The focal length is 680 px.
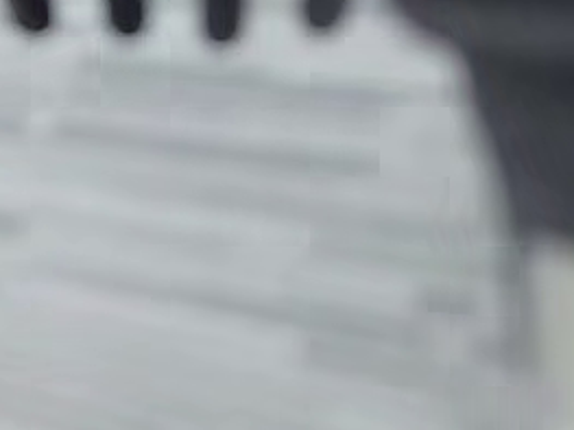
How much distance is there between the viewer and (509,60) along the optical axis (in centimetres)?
12.0

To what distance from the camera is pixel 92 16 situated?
74.4 cm

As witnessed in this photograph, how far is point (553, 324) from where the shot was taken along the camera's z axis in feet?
0.55

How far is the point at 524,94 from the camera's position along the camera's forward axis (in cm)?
12.6

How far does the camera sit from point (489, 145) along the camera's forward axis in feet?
0.48
